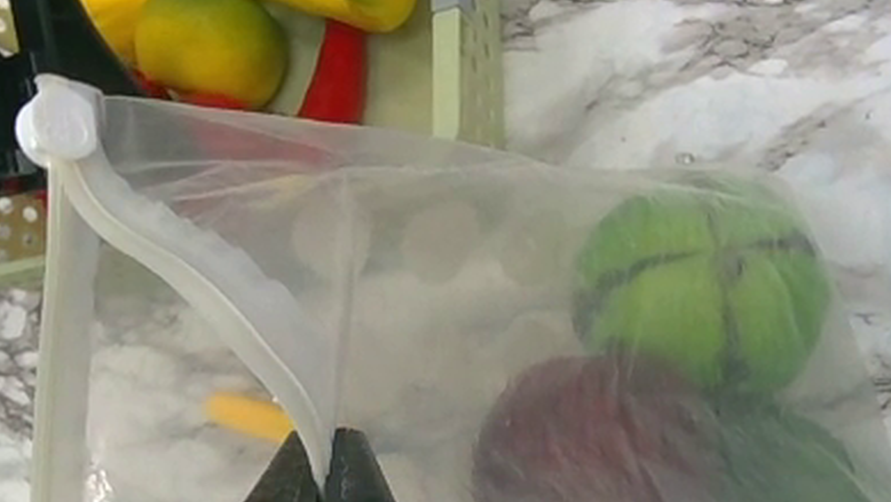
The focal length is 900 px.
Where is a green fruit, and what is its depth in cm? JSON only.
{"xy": [706, 280], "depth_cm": 31.7}
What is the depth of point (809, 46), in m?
0.346
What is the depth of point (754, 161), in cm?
34.7
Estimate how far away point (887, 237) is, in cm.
31.8
